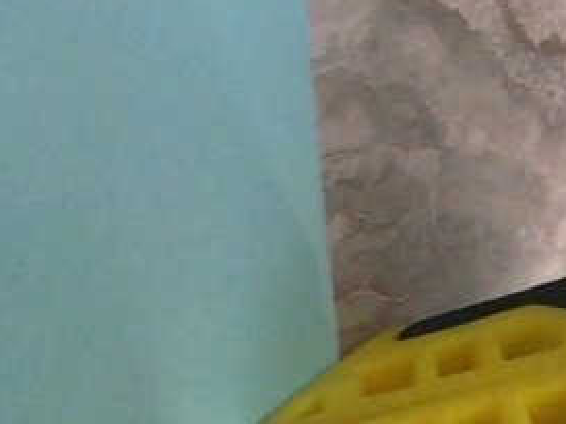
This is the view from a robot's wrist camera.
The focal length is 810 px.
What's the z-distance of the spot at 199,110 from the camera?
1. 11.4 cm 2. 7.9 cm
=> 1
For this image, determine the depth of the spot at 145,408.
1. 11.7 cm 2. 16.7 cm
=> 1
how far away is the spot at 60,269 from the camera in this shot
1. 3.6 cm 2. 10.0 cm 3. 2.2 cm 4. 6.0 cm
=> 2
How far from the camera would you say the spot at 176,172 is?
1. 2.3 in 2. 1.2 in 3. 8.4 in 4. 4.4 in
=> 4
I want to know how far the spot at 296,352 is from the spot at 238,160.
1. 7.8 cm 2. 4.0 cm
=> 2
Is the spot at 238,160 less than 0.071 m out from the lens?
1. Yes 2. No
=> 2
